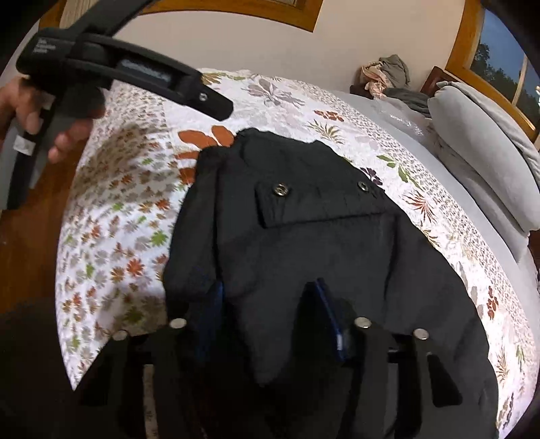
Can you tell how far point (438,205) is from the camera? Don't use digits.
fourteen inches
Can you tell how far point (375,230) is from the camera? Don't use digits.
six inches
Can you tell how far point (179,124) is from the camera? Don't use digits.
ten inches
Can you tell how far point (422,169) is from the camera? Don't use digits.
eighteen inches
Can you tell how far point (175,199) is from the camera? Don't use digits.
seven inches
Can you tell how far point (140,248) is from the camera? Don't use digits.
five inches
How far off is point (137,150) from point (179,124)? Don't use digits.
three inches
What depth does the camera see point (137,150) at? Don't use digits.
eight inches
